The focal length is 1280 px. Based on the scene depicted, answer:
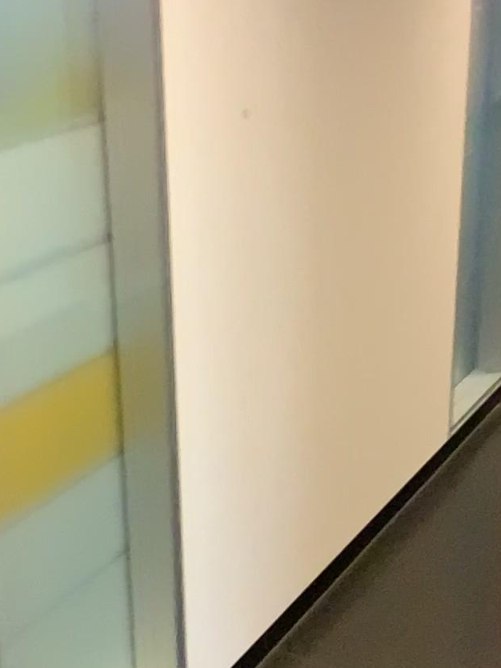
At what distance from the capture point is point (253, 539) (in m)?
2.28

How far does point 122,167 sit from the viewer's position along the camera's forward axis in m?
1.86

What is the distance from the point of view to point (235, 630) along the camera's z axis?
89.9 inches

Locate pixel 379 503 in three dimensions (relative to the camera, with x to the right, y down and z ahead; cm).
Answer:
(28, 37, 280)

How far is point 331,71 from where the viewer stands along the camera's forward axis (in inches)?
88.4

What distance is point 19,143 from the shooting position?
1.69 metres

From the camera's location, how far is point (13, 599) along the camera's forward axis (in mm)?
1790

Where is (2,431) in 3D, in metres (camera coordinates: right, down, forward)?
(-0.34, 0.13, 1.73)

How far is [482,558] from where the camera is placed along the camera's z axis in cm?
278

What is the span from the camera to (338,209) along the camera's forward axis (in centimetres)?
236

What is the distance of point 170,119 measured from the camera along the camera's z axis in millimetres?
1815
